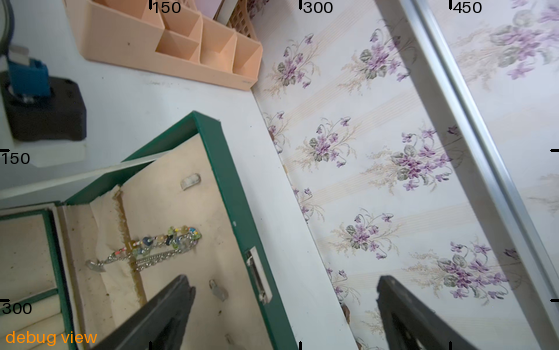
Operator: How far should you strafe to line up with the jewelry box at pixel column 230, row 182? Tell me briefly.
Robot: For the jewelry box at pixel column 230, row 182: 4 cm to the left.
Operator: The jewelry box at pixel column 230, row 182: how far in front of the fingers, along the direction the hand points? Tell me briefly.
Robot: The jewelry box at pixel column 230, row 182: 6 cm.
